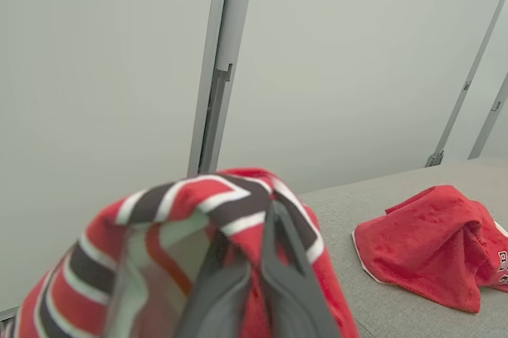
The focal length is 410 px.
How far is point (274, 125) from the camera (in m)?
0.89
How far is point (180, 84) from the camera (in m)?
0.69
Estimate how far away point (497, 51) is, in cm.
130.9
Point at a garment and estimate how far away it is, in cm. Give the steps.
Position in the image: (437, 250)
Opposite edges: (418, 193), (466, 311)
Apparent size = √((466 - 418)² + (311 - 193)²) = 127 px
Actual size ≈ 13.8 cm
Distance = focal length × actual size / apparent size = 410 × 13.8 / 127 = 44.6 cm
